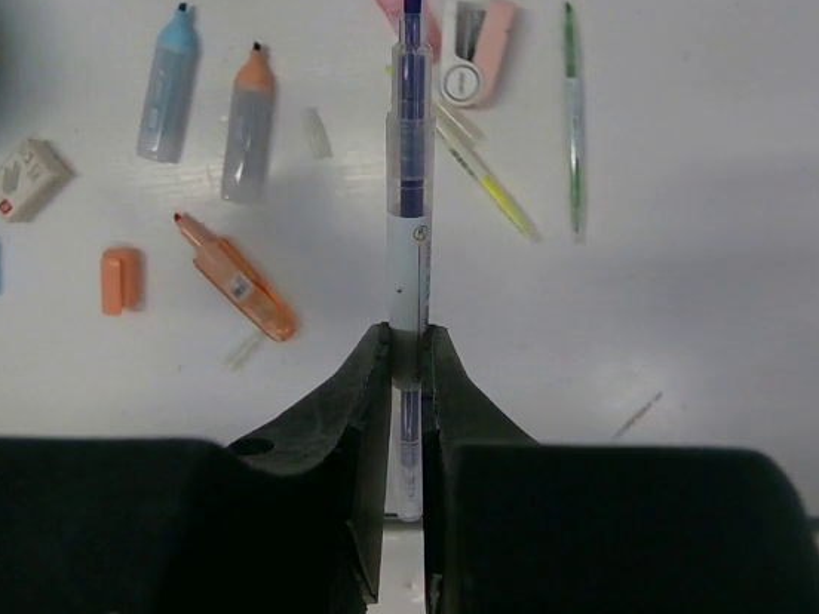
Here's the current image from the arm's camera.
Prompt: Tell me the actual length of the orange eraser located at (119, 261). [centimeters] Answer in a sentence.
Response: It comes to about 4.3 cm.

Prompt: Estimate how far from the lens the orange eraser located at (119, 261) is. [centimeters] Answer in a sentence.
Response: Its depth is about 39.2 cm.

